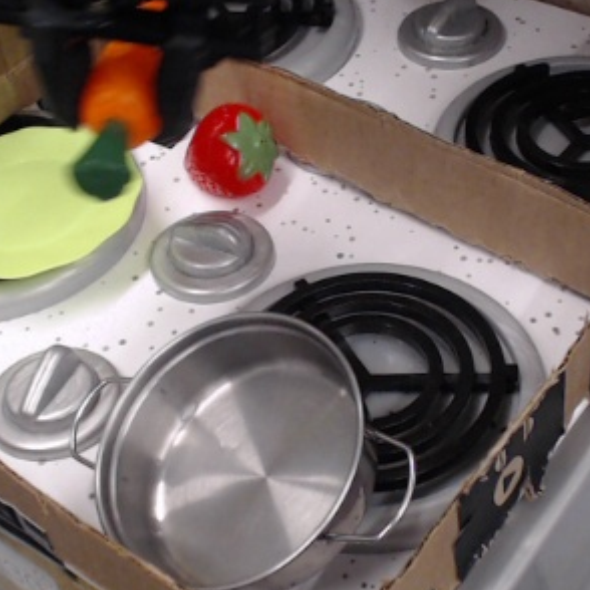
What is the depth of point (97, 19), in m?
0.413
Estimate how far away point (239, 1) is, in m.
0.399
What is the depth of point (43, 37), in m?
0.410
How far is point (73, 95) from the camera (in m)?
0.440
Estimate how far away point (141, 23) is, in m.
0.413
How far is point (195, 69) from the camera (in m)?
0.413
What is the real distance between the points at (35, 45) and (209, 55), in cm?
5.9
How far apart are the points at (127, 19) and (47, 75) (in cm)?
3.6
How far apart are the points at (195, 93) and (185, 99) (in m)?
0.005
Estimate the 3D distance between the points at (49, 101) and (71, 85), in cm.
1.0
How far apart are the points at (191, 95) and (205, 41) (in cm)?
2.3
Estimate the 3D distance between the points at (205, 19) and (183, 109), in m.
0.036
